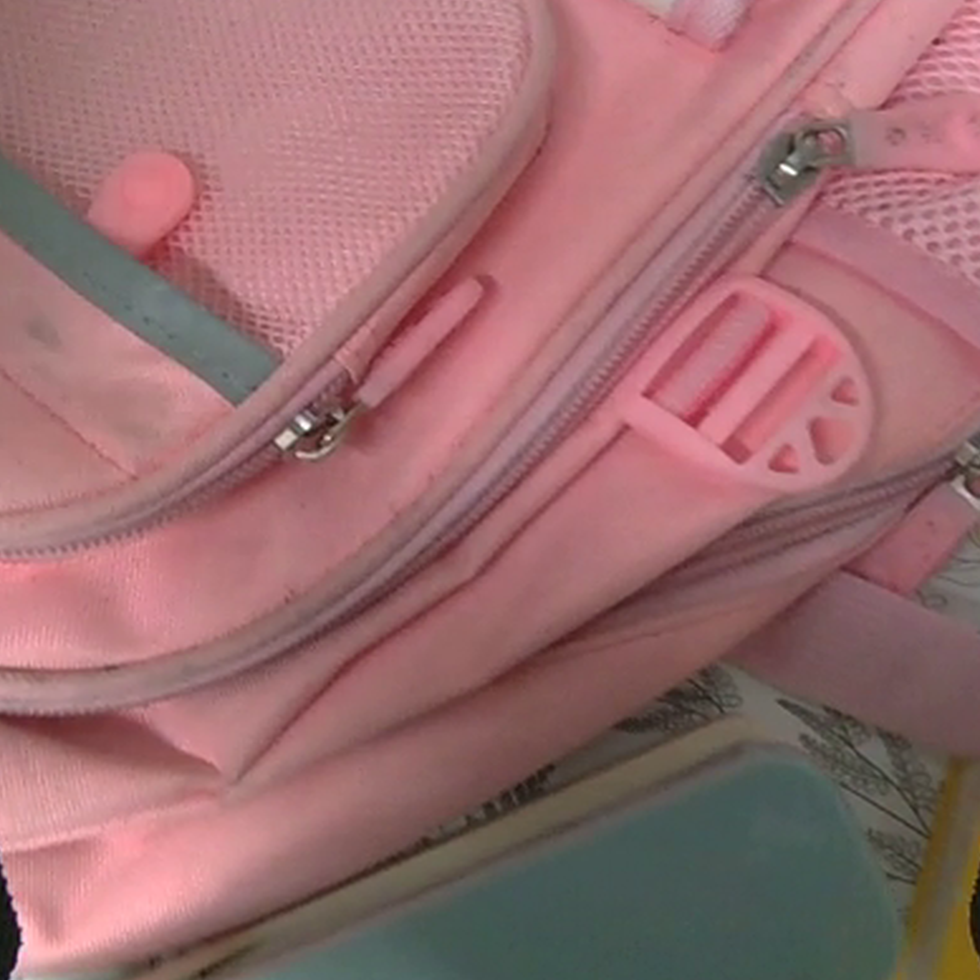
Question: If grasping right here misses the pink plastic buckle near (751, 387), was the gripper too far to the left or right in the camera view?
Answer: Left

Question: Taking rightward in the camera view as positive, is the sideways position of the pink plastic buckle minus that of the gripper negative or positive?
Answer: Positive

